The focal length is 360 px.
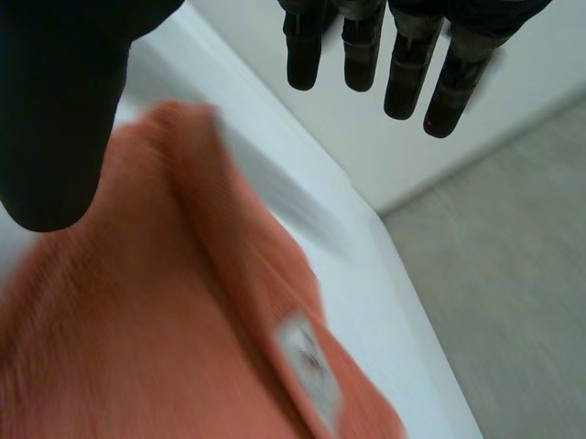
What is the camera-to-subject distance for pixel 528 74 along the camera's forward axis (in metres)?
0.694

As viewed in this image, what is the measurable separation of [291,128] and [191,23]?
0.211 meters

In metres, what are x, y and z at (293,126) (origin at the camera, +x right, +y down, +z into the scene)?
(0.006, -0.153, 0.615)

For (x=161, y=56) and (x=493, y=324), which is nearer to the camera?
(x=161, y=56)

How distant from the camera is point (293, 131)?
0.593m

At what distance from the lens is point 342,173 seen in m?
0.758

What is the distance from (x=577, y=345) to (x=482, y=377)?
14.3cm

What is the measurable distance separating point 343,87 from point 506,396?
1.848 feet

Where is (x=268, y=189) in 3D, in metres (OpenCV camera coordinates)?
(-0.021, -0.027, 0.365)

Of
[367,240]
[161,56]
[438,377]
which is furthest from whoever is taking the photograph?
[367,240]

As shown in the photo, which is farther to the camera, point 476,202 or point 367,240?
point 476,202

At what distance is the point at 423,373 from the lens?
0.452 metres

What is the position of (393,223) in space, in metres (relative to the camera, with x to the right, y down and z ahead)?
(0.245, 0.017, 0.855)

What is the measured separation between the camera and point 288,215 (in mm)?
372

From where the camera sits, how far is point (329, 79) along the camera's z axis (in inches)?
24.42

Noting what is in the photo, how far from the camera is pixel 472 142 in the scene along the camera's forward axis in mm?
772

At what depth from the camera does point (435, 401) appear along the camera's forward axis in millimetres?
429

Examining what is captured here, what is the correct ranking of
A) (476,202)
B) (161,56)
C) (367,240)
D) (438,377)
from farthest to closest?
(476,202) → (367,240) → (438,377) → (161,56)

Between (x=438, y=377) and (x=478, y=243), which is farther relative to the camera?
(x=478, y=243)

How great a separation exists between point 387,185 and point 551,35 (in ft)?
1.296

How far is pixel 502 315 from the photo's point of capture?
60.8 centimetres

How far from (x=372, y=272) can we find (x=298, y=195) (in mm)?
174

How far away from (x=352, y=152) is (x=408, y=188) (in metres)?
0.193
